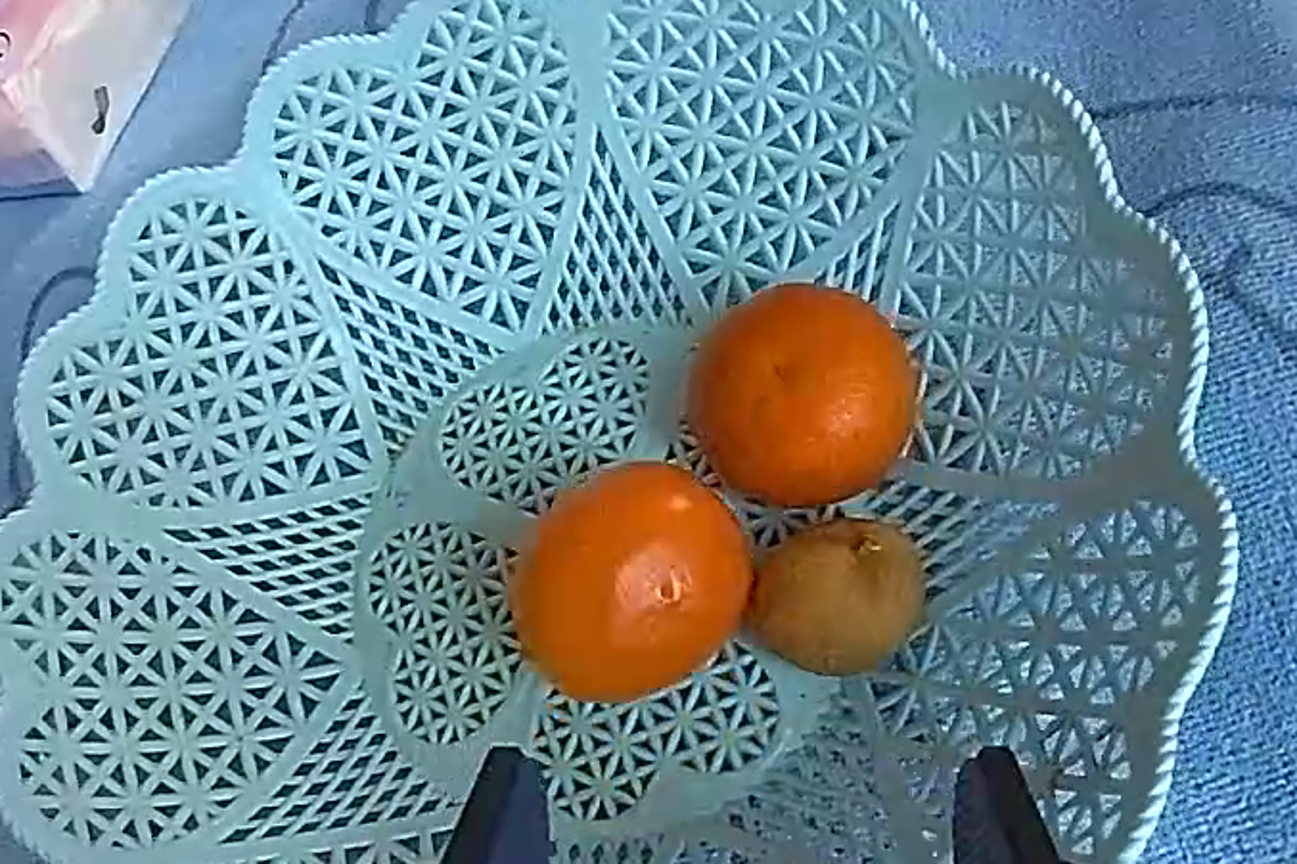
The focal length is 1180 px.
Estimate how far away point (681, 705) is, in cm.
20.8
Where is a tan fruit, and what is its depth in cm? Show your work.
Position in the image: (843, 585)
Endpoints: (753, 584), (922, 606)
Size in the image = √((922 - 753)² + (606 - 584)²) = 170 px
Real size ≈ 2.8 cm
Distance from the camera = focal length · real size / size in the image = 1180 · 2.8 / 170 = 19.4 cm
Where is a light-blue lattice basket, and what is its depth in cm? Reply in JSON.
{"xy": [343, 351], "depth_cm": 24.0}
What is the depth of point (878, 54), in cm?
20.1
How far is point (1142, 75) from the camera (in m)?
0.23
